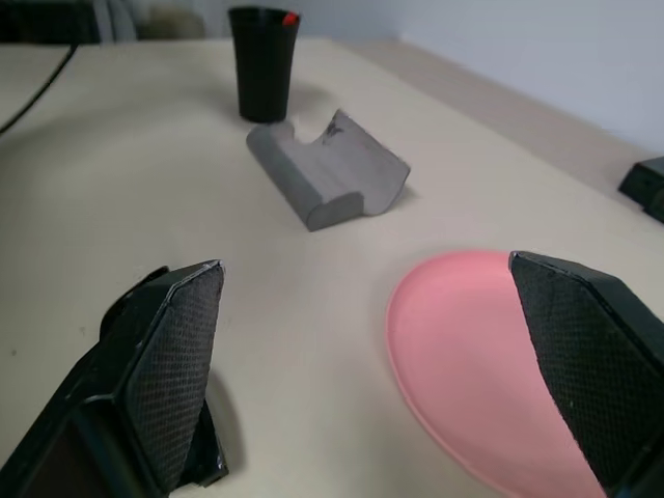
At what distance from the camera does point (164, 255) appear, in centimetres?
33.4 cm.
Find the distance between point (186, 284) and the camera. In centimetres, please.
About 7.8 cm from the camera.
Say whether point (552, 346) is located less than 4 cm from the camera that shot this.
No
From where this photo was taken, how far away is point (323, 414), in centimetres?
About 24.7 cm.
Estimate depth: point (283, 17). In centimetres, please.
That's 47.1 cm.
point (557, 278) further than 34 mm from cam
Yes
